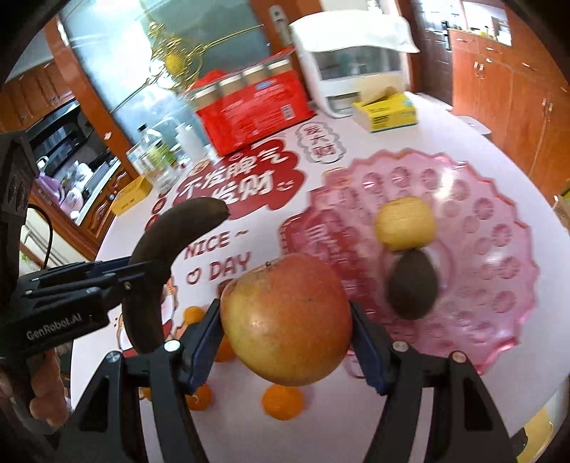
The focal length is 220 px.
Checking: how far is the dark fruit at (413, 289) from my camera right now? It's about 16.3 cm away.
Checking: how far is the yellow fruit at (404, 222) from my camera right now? It's about 19.4 cm away.
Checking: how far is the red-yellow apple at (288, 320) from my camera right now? It's about 7.6 cm away.
